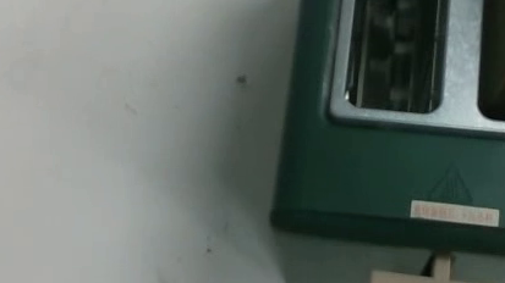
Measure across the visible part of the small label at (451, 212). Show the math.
Physical size ≈ 2.9 cm
Endpoints: (411, 208), (498, 218)
Size in pixels = √((498 − 411)² + (218 − 208)²) = 88 px
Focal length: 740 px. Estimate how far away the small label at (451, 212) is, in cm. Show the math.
Distance from the camera = focal length × physical size / size in pixels = 740 × 2.9 / 88 = 24.4 cm
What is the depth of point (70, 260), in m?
0.408
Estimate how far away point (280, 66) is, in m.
0.442
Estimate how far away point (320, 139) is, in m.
0.260
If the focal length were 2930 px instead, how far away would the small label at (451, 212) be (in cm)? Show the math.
Distance from the camera = focal length × physical size / size in pixels = 2930 × 2.9 / 88 = 96.6 cm
